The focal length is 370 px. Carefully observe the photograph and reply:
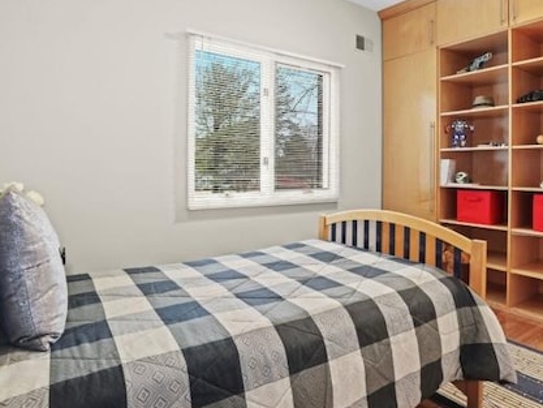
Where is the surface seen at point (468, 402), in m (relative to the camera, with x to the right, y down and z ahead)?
(0.88, 0.88, 1.78)

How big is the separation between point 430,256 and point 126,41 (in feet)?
7.13

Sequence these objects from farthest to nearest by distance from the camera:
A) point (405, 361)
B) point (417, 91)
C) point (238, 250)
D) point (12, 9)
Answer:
point (417, 91)
point (238, 250)
point (12, 9)
point (405, 361)

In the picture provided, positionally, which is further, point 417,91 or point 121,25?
point 417,91

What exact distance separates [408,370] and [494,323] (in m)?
0.51

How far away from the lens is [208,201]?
8.75ft

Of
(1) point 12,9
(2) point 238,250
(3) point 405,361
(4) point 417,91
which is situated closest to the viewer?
(3) point 405,361

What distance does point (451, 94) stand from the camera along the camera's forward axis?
11.1 ft

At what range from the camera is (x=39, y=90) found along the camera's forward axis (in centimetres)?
201

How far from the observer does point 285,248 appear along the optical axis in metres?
2.30

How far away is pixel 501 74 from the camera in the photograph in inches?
123

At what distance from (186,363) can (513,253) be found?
282 cm

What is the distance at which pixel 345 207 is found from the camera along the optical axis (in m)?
3.51

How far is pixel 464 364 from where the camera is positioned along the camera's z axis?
166 centimetres

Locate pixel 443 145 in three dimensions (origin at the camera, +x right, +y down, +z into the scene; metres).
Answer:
(1.54, -0.54, 3.39)

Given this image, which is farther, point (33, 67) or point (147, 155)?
point (147, 155)

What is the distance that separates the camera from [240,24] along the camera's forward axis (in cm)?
271

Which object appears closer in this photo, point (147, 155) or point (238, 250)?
point (147, 155)

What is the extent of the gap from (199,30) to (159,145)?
2.81 ft

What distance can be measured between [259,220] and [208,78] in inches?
45.0

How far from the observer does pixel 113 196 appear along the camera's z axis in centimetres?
229

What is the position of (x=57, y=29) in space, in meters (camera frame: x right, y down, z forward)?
(-1.23, -1.01, 2.03)

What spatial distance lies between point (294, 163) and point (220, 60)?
3.43 ft
